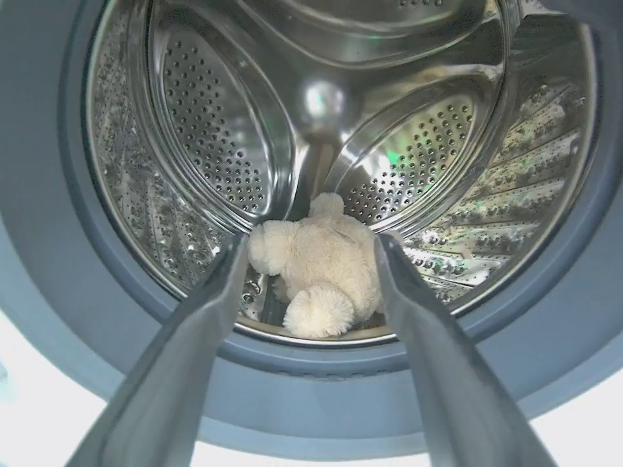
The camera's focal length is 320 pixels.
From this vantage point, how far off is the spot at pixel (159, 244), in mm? 257
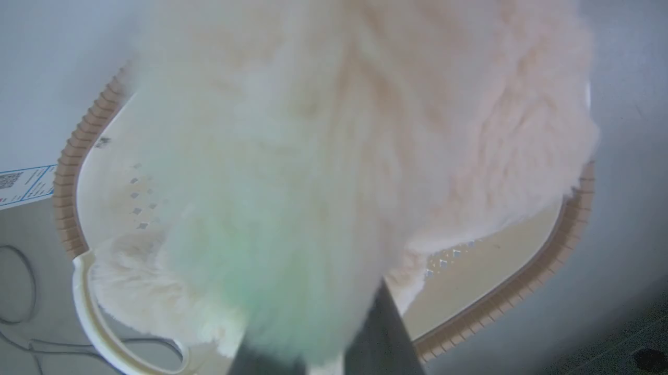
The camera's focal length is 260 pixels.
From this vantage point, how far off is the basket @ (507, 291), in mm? 148
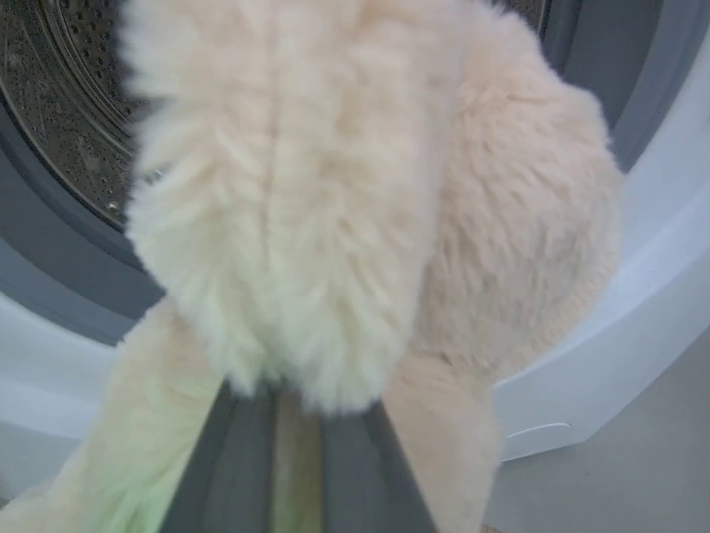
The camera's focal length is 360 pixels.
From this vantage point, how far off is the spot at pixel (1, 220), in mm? 135
